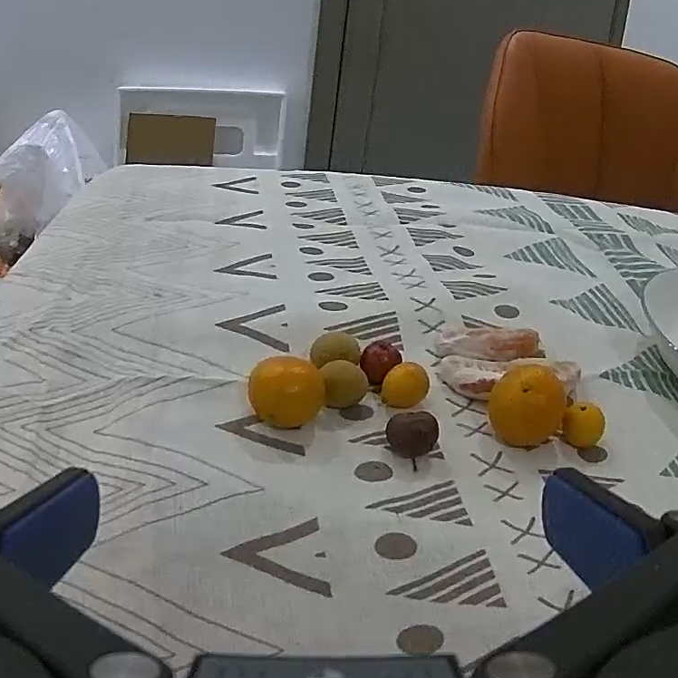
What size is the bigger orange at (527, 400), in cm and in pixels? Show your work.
True size ≈ 4.3 cm
Opposite edges: (527, 364), (527, 447)
Size in the image = 447 - 364 = 83 px
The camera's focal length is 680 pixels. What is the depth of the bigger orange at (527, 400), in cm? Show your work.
Depth = focal length · true size / size in the image = 680 · 4.3 / 83 = 35.2 cm
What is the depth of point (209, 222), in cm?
54.0
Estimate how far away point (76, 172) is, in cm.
158.4
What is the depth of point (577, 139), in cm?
92.0
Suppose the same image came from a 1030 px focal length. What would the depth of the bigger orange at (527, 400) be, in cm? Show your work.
Depth = focal length · true size / size in the image = 1030 · 4.3 / 83 = 53.4 cm
